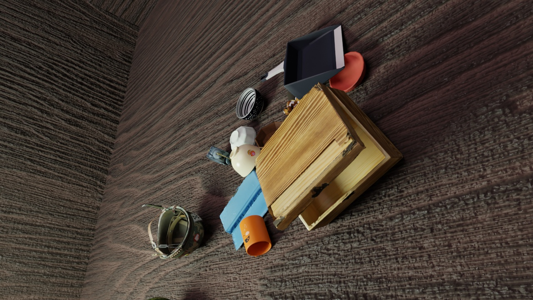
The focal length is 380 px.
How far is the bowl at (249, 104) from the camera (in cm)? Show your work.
Endpoints: (249, 87), (249, 120)
Real size ≈ 12.0 cm
Size in pixels = 120 − 87 = 33 px
Distance = focal length × real size / size in pixels = 380 × 12.0 / 33 = 138.2 cm
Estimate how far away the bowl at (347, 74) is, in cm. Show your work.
Endpoints: (359, 53), (337, 89)
Real size ≈ 11.9 cm
Size in pixels = √((359 − 337)² + (89 − 53)²) = 42 px
Distance = focal length × real size / size in pixels = 380 × 11.9 / 42 = 107.7 cm
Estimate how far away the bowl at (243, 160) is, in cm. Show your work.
Endpoints: (244, 144), (244, 177)
Real size ≈ 11.4 cm
Size in pixels = 177 − 144 = 33 px
Distance = focal length × real size / size in pixels = 380 × 11.4 / 33 = 131.3 cm
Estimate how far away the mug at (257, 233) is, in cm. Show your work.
Endpoints: (249, 216), (261, 255)
Real size ≈ 12.6 cm
Size in pixels = √((261 − 249)² + (255 − 216)²) = 41 px
Distance = focal length × real size / size in pixels = 380 × 12.6 / 41 = 116.8 cm
